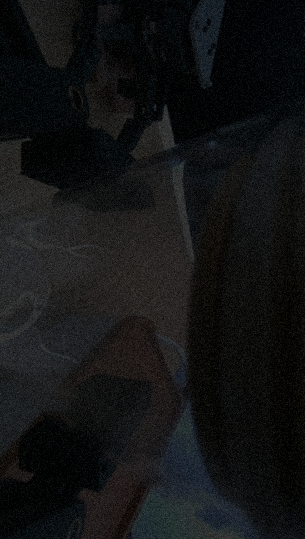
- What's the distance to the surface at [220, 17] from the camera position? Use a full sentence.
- From the lens, the surface at [220, 17] is about 24.1 centimeters away.
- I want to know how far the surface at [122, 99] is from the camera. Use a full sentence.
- By my estimate, the surface at [122, 99] is 31.1 centimeters from the camera.
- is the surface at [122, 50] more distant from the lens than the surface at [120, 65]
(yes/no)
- No
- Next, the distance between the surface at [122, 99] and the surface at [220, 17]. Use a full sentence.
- The surface at [122, 99] and the surface at [220, 17] are 12.1 centimeters apart.
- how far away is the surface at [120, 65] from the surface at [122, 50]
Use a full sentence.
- The Euclidean distance from the surface at [122, 50] to the surface at [120, 65] measures 4.6 centimeters.
